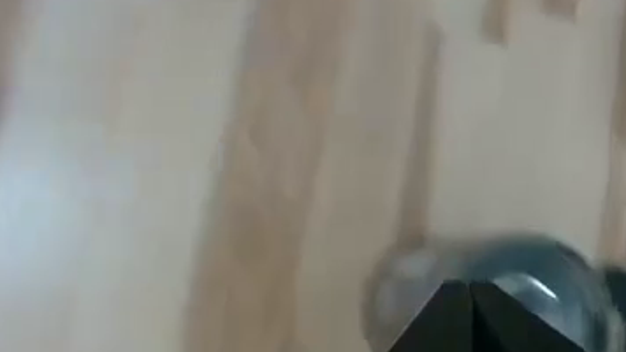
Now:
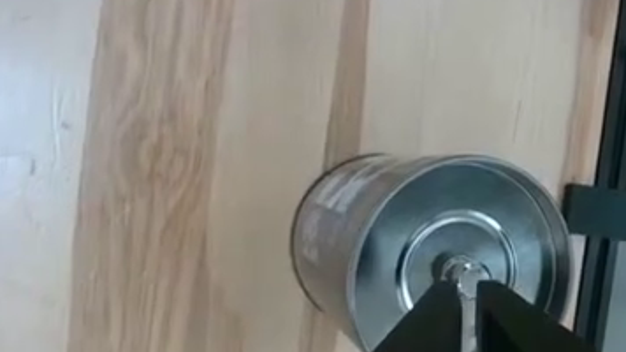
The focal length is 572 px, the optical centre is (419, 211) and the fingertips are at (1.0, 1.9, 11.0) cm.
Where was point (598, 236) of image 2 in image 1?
out of view
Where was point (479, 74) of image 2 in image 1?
[526, 169]
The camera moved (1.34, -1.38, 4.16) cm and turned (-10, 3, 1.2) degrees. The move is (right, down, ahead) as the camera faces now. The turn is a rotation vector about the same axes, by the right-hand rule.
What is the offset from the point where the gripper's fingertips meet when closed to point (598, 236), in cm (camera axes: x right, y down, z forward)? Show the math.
In image 1: out of view, so can't triangulate
Depth ≈ 29.4 cm
Right of the camera = (x − centre x) × depth ÷ focal length = (598 − 419) × 29.4 ÷ 572 = 9.2 cm
Down from the camera = (y − centre y) × depth ÷ focal length = (236 − 211) × 29.4 ÷ 572 = 1.3 cm
Offset = (right, down, depth) − fingertips = (9.2, 1.3, 29.4) − (1.0, 1.9, 11.0) = (8.2, -0.6, 18.4) cm
If I closed now, would that point be between the fingertips? no
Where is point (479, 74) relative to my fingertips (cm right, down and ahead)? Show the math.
In image 1: (526, 169)
Lens distortion: small
Without the rotation = (526, 169) rotated by (10, -3, -1.2) degrees = (496, 65)
Parallax in x = 496 − 479 = 17 px
Pixels from centre = 496 − 419 = 77 px
Depth = (focal length × move right − pixels from centre × move ahead) ÷ parallax = (572 × 1.34 − 77 × 4.16) ÷ 17 = (766.48 − 320.32) ÷ 17 = 446.16 ÷ 17 = 26.2 cm
Right of the camera = (x − centre x) × depth ÷ focal length = (479 − 419) × 26.2 ÷ 572 = 2.7 cm
Down from the camera = (y − centre y) × depth ÷ focal length = (74 − 211) × 26.2 ÷ 572 = -6.3 cm
Offset = (right, down, depth) − fingertips = (2.7, -6.3, 26.2) − (1.0, 1.9, 11.0) = (1.7, -8.2, 15.2) cm
If I closed now, would that point be between the fingertips? no
